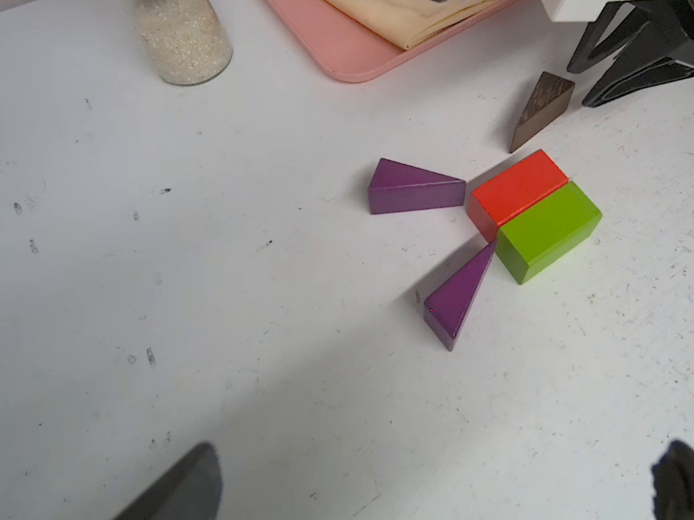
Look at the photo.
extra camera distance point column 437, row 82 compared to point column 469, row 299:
10.4 cm
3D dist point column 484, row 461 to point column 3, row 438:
25.7 cm
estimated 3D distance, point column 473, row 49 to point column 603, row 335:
24.4 cm
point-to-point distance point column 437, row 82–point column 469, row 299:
18.9 cm
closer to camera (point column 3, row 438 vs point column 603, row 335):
Point column 603, row 335
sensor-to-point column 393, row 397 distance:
26.5 cm
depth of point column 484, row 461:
24.4 cm
